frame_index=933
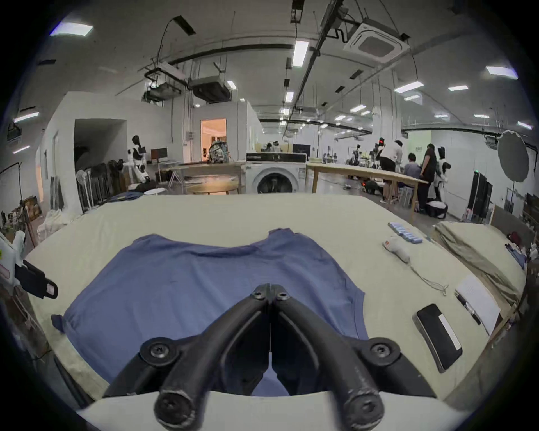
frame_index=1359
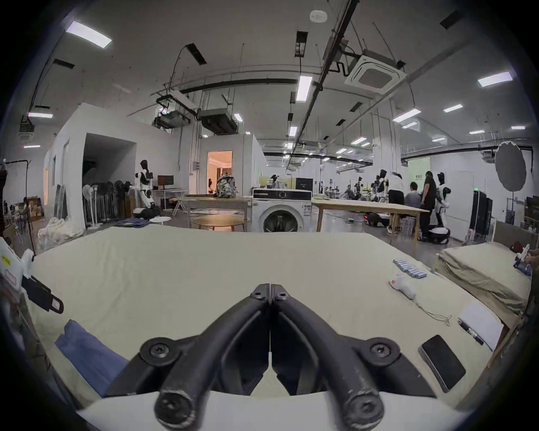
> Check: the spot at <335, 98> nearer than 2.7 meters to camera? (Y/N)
N
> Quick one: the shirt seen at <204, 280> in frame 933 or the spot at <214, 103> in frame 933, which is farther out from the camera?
The spot at <214, 103> in frame 933
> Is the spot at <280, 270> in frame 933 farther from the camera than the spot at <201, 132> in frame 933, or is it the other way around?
The spot at <201, 132> in frame 933
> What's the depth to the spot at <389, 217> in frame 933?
0.701 meters
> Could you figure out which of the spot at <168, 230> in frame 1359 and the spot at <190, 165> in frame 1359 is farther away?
The spot at <190, 165> in frame 1359
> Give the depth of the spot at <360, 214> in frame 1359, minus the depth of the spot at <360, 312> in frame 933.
5.263 meters
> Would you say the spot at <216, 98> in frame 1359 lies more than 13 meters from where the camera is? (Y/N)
N
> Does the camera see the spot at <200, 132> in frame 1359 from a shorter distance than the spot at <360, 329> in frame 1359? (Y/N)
N
